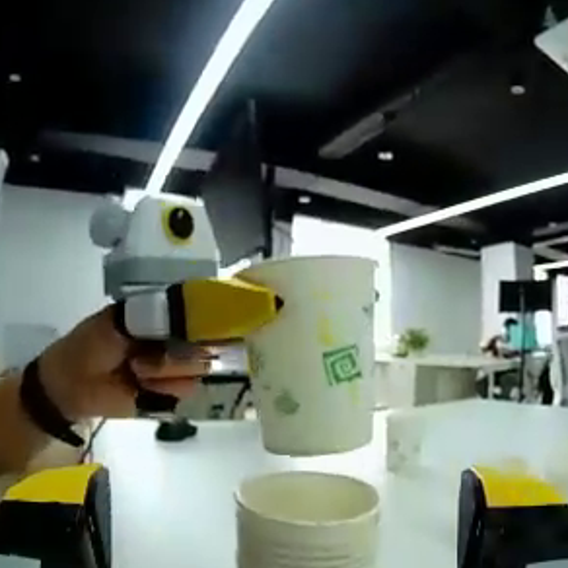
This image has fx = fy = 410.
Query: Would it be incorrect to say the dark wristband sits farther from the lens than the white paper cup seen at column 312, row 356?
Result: no
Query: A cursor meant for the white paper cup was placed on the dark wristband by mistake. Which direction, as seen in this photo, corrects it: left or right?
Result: right
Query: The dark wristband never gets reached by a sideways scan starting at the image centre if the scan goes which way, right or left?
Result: right
